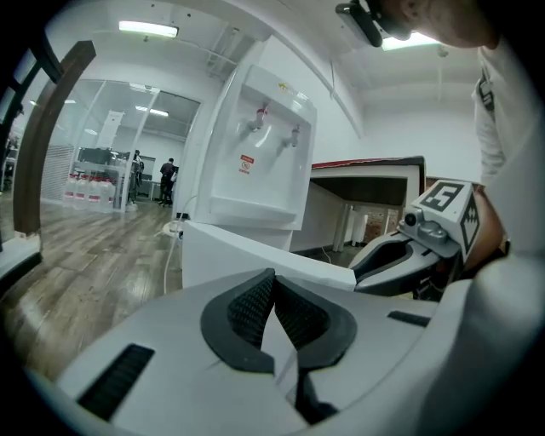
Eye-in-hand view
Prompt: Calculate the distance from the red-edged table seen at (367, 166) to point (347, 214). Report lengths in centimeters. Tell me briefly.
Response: About 129.4 cm.

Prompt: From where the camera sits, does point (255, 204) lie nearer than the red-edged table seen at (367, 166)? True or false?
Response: True

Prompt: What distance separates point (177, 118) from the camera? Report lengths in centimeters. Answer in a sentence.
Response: It's about 273.6 cm away.

